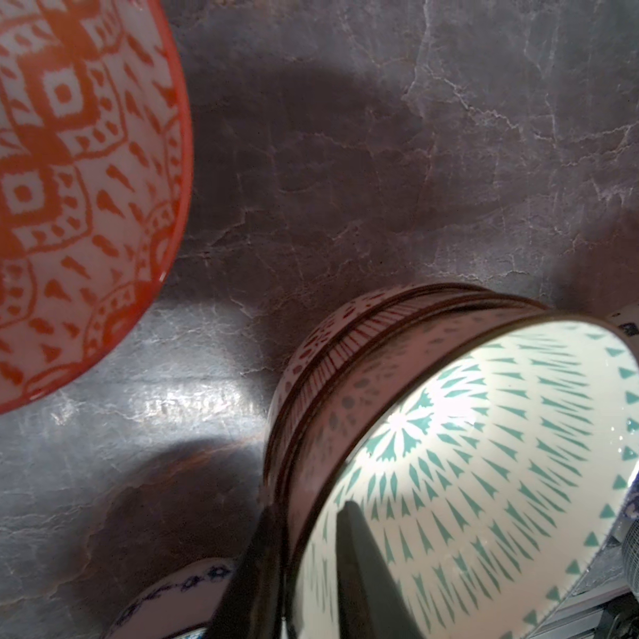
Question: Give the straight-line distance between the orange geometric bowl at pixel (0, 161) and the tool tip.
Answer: 132 millimetres

